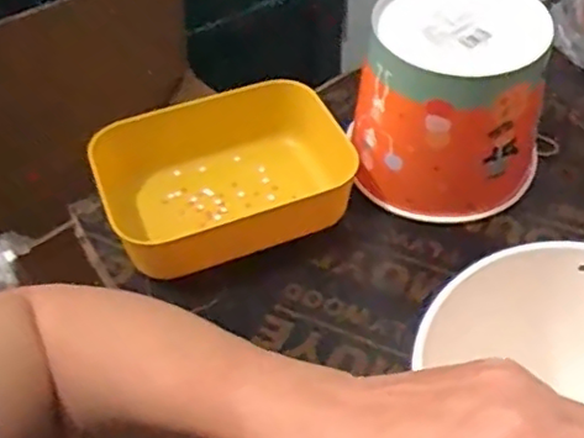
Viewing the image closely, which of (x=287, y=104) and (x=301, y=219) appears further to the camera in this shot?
(x=287, y=104)

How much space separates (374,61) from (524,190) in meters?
0.17

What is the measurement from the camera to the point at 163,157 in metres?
0.62

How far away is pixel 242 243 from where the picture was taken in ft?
1.75

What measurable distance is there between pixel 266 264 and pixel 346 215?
7.6 centimetres

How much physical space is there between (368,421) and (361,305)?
0.873 feet

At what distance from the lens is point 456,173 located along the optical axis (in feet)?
1.77

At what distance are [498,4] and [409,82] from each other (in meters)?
0.10

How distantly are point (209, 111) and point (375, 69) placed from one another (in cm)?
15.8

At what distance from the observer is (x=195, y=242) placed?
50.7 cm

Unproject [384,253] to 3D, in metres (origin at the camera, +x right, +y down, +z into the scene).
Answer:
(0.071, 0.027, 0.543)

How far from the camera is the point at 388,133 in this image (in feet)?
1.78

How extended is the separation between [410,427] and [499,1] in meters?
0.40

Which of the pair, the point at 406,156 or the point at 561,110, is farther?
the point at 561,110

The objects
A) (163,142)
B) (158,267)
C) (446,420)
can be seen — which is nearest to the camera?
(446,420)

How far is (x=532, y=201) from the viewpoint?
1.904ft

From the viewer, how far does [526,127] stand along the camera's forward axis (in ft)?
1.77

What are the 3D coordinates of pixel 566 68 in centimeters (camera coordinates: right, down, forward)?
(27.8, -15.3, 71.5)

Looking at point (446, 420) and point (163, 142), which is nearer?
point (446, 420)

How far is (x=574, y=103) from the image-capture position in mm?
675

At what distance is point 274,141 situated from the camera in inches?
24.93

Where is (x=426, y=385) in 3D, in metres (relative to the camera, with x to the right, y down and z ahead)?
(0.050, 0.062, 0.265)

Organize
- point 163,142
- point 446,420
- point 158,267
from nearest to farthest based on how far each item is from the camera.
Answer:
point 446,420 → point 158,267 → point 163,142
